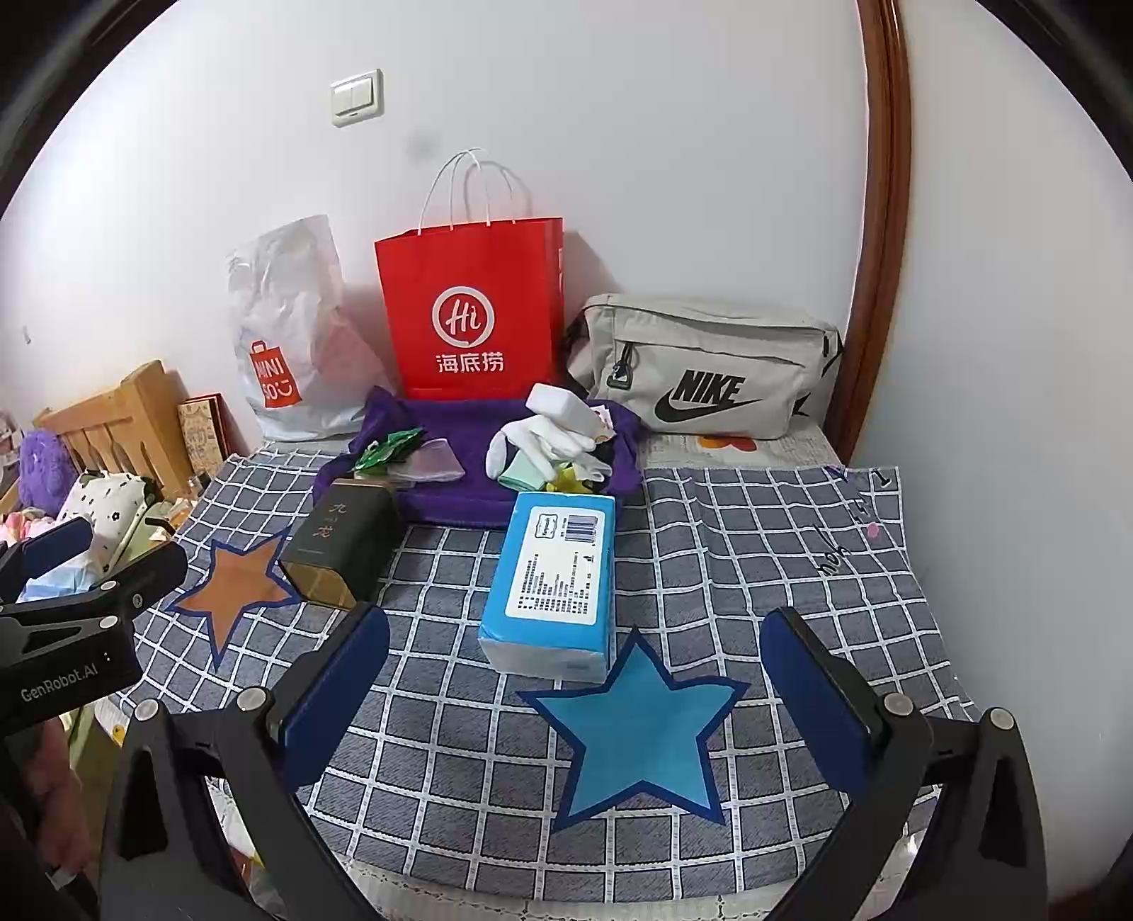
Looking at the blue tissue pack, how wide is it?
3.6 inches

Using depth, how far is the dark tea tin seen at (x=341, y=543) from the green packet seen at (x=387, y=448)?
7.2 inches

